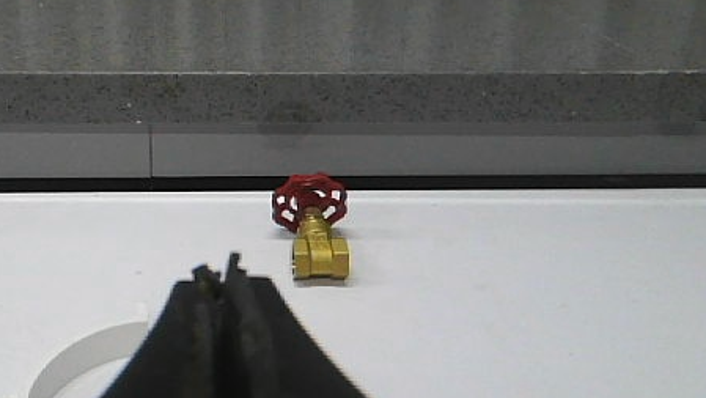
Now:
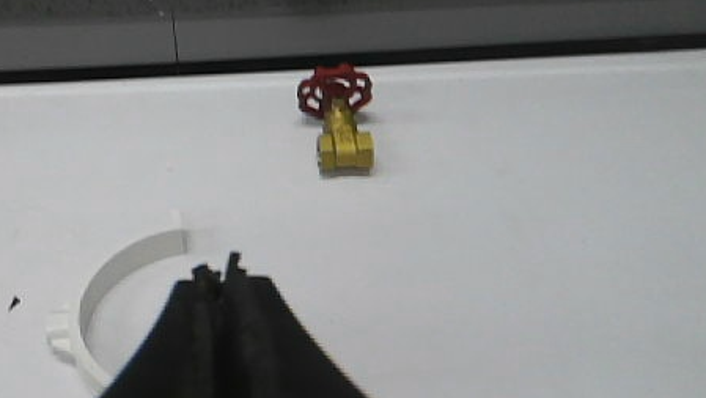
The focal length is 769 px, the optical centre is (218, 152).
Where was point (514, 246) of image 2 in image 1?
[498, 354]
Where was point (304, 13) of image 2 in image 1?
[280, 130]
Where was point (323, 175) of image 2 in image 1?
[297, 282]
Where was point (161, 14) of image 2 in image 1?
[138, 123]
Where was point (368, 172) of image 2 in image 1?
[344, 282]
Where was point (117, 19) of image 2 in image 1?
[94, 127]
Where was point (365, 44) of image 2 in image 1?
[341, 168]
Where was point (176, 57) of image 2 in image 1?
[151, 172]
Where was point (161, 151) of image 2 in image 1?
[129, 254]
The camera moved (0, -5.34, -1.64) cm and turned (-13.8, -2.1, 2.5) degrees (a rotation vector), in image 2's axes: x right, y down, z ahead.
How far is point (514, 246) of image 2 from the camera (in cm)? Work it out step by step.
In image 1: (498, 354)
Lens distortion: small
Without the rotation = (498, 354) rotated by (13.8, 2.1, -2.5) degrees = (526, 153)
Shift in y = 153 − 246 = -93 px
Pixels from centre = 153 − 152 = 1 px
Depth = (focal length × move down − pixels from centre × move ahead) ÷ shift = (769 × (-5.34) − 1 × (-1.64)) ÷ (-93) = (-4106.46 − (-1.64)) ÷ (-93) = -4104.82 ÷ (-93) = 44.1 cm
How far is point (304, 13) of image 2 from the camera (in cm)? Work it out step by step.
In image 1: (280, 130)
Lens distortion: small
Without the rotation = (280, 130) rotated by (13.8, 2.1, -2.5) degrees = (306, -64)
Shift in y = -64 − 13 = -77 px
Pixels from centre = -64 − 152 = -216 px
Depth = (focal length × move down − pixels from centre × move ahead) ÷ shift = (769 × (-5.34) − (-216) × (-1.64)) ÷ (-77) = (-4106.46 − 354.24) ÷ (-77) = -4460.7 ÷ (-77) = 57.9 cm
